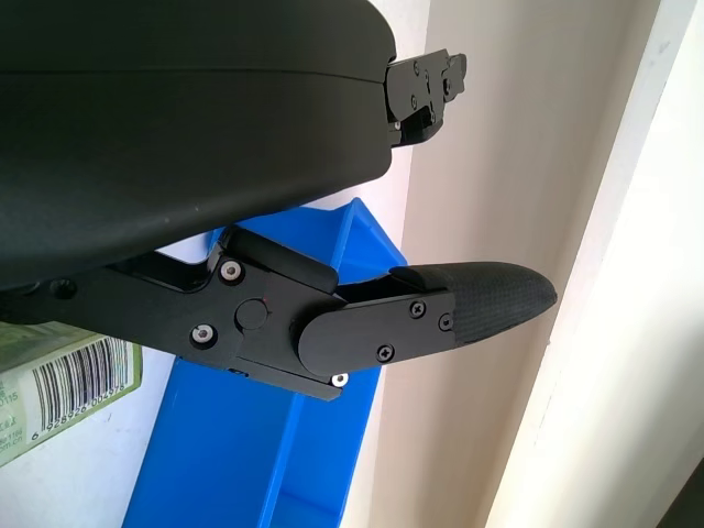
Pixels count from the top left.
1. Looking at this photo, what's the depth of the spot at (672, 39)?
210 mm.
